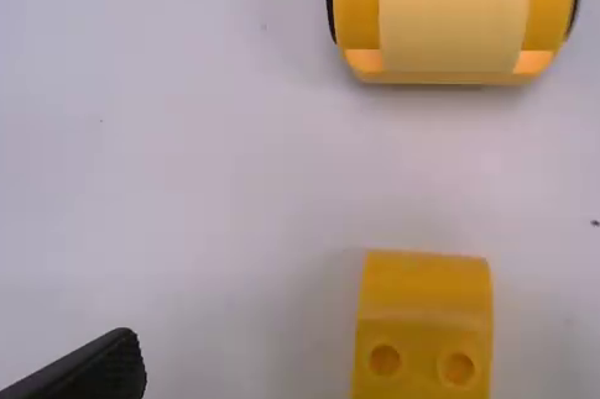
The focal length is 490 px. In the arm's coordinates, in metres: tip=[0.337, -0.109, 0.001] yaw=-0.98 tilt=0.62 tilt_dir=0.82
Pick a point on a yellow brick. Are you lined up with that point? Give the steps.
Yellow brick: at (423, 365)
Going straight down, the gripper lands at: (384, 341)
Error right in the image ~ 0.008 m
Error up in the image ~ -0.006 m
Image right, in the arm's axes = (cos(yaw), sin(yaw)) = (cos(-0.98), sin(-0.98)) = (0.557, -0.830)
Image up, in the arm's axes = (-sin(yaw), cos(yaw)) = (0.830, 0.557)
Move = error right * image right + error up * image up = 0.008 * (0.557, -0.830) + (-0.006) * (0.830, 0.557) = (-0.001, -0.010) m
New position = tip + move = (0.337, -0.109) + (-0.001, -0.010) = (0.336, -0.119) m
Length of the move = sqrt((-0.001)**2 + (-0.010)**2) = 0.010 m
Lined up (within 0.02 m)? 0.010 < 0.02, so yes
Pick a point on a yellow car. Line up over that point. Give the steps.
Yellow car: at (452, 6)
Going straight down, the gripper lands at: (384, 341)
Error right in the image ~ 0.016 m
Error up in the image ~ 0.072 m
Image right, in the arm's axes = (cos(yaw), sin(yaw)) = (cos(-0.98), sin(-0.98)) = (0.557, -0.830)
Image up, in the arm's axes = (-sin(yaw), cos(yaw)) = (0.830, 0.557)
Move = error right * image right + error up * image up = 0.016 * (0.557, -0.830) + 0.072 * (0.830, 0.557) = (0.069, 0.027) m
New position = tip + move = (0.337, -0.109) + (0.069, 0.027) = (0.406, -0.082) m
Length of the move = sqrt(0.069**2 + 0.027**2) = 0.074 m
Already lined up (within 0.02 m)? 0.074 >= 0.02, so no
